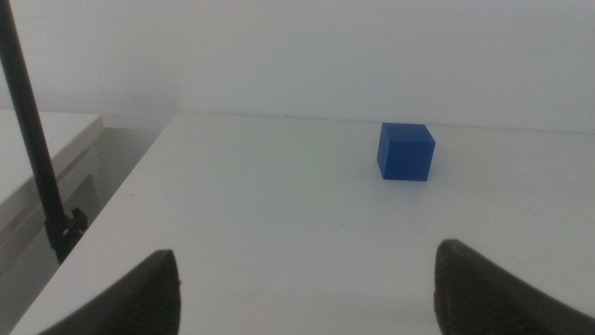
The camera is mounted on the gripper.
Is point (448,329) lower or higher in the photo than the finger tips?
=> In the photo, point (448,329) appears lower than the finger tips.
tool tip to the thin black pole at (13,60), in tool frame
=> The fingertips will meet the thin black pole at (13,60) after a gripper-frame move of 26.0 cm to the left, 2.0 cm up and 29.4 cm forward.
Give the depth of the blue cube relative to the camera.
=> Looking through the camera, the blue cube is about 46.2 cm away.
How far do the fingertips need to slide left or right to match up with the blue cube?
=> The off-center distance of the blue cube from the gripper centerline is 11.7 cm to the right.
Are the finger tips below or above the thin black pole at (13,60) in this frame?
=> In the frame, the finger tips are below the thin black pole at (13,60).
